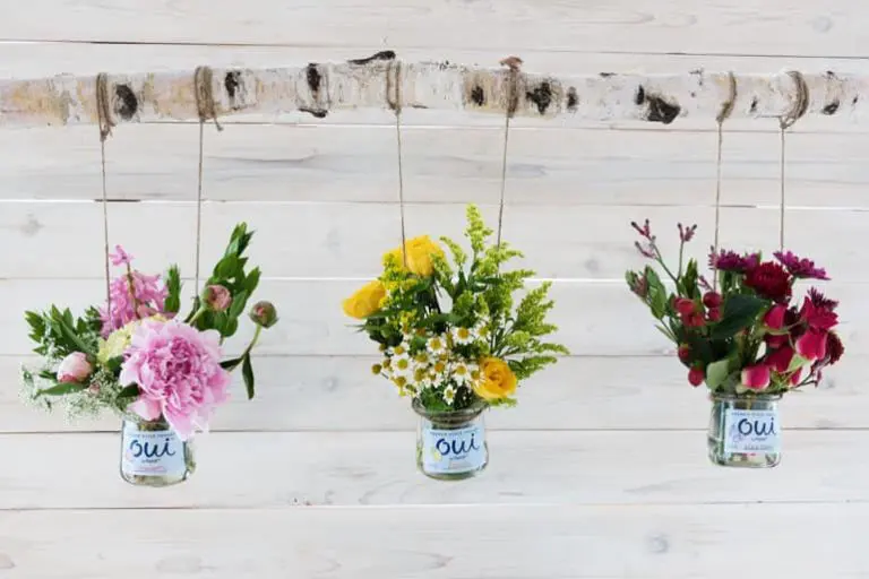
the knot of twine around branch @ (205,95) to the clear glass jar @ (452,442) straight line (feet): 1.3
estimated depth of the knot of twine around branch @ (205,95) (feet): 4.3
measured depth of the surface at (724,277) (feet): 4.3
measured distance the twine string @ (103,136) to the hanging jar vase @ (455,340) (feet): 1.3
